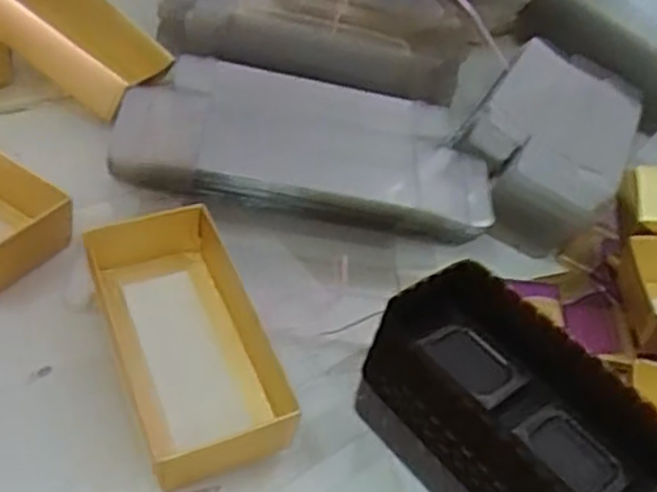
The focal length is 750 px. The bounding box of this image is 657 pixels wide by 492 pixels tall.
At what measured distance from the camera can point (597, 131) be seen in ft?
1.552

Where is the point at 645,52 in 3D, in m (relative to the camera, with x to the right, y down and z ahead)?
(0.235, -0.143, 0.566)

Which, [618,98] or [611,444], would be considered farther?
[618,98]

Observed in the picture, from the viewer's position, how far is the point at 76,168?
16.17 inches

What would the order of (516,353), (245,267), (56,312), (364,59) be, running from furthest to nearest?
(364,59)
(245,267)
(56,312)
(516,353)

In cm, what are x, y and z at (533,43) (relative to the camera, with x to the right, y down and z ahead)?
(13.9, -13.8, 51.7)

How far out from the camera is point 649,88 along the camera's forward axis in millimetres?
569

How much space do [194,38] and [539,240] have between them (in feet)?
0.841

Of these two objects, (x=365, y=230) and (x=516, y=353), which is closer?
(x=516, y=353)

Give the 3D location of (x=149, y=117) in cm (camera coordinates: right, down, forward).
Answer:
(-9.8, -7.1, 40.9)

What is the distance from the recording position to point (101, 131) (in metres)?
0.419

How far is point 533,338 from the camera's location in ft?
0.992

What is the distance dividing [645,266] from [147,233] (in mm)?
257

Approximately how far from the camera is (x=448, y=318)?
1.009ft

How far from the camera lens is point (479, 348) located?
301 millimetres

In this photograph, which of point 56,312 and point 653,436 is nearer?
point 653,436

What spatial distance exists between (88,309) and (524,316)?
193 mm

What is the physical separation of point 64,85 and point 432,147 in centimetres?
21.8

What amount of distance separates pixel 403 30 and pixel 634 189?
223 millimetres

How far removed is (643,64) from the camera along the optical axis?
1.865 feet

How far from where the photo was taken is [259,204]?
0.400m

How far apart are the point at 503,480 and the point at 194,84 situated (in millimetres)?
260

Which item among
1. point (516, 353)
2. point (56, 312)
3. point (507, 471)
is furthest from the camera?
point (56, 312)
